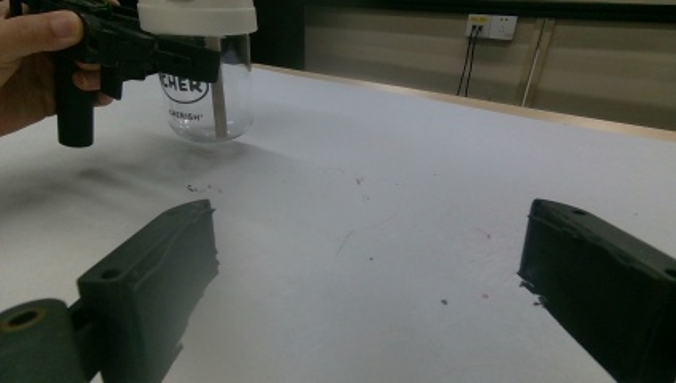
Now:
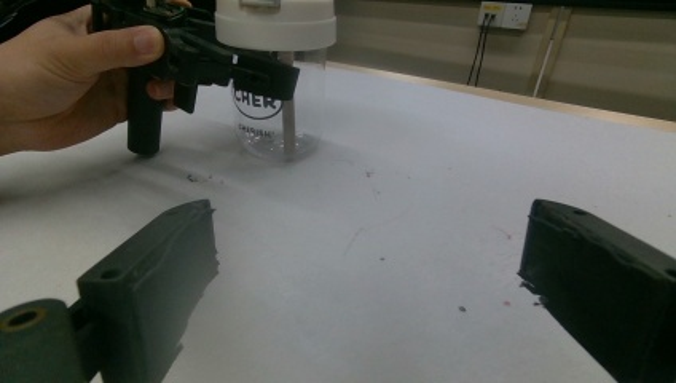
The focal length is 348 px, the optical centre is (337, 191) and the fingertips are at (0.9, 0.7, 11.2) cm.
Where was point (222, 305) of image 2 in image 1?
[222, 303]
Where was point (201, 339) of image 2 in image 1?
[201, 338]
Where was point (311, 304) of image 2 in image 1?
[306, 301]
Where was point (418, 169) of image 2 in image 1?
[405, 176]
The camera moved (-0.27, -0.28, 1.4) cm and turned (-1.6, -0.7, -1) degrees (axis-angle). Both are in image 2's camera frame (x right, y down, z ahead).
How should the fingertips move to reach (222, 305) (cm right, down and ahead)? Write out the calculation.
In image 1: (222, 303)
Lens distortion: small
Corrected for the turn = (222, 303) rotated by (1.6, 0.7, 1) degrees = (226, 290)
Shift in y = 290 - 305 = -15 px
Pixels from centre = 290 - 191 = 99 px
Depth = (focal length · move down - pixels from centre · move ahead) / shift = (348 · (-0.28) - 99 · 1.4) / (-15) = (-97.44 - 138.6) / (-15) = -236.04 / (-15) = 15.7 cm
Right of the camera = (x - centre x) · depth / focal length = (222 - 337) · 15.7 / 348 = -5.2 cm
Down from the camera = (y - centre y) · depth / focal length = (305 - 191) · 15.7 / 348 = 5.1 cm
Offset = (right, down, depth) - fingertips = (-5.2, 5.1, 15.7) - (0.9, 0.7, 11.2) = (-6.1, 4.4, 4.5) cm
Is that point where the fingertips would close? no
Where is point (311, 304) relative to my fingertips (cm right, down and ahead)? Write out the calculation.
In image 1: (306, 301)
Lens distortion: small
Corrected for the turn = (306, 301) rotated by (1.6, 0.7, 1) degrees = (309, 290)
Shift in y = 290 - 304 = -14 px
Pixels from centre = 290 - 191 = 99 px
Depth = (focal length · move down - pixels from centre · move ahead) / shift = (348 · (-0.28) - 99 · 1.4) / (-14) = (-97.44 - 138.6) / (-14) = -236.04 / (-14) = 16.9 cm
Right of the camera = (x - centre x) · depth / focal length = (311 - 337) · 16.9 / 348 = -1.3 cm
Down from the camera = (y - centre y) · depth / focal length = (304 - 191) · 16.9 / 348 = 5.5 cm
Offset = (right, down, depth) - fingertips = (-1.3, 5.5, 16.9) - (0.9, 0.7, 11.2) = (-2.2, 4.8, 5.7) cm
Is that point where the fingertips would close? no
